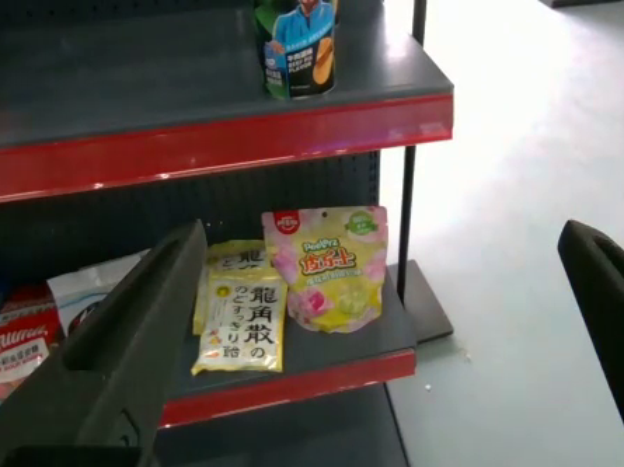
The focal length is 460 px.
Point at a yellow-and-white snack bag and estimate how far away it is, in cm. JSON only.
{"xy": [239, 310], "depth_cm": 73.5}
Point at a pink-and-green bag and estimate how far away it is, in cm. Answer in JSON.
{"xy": [326, 265], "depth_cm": 66.8}
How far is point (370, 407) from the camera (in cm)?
108.5
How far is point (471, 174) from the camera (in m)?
1.998
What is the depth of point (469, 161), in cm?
205.0
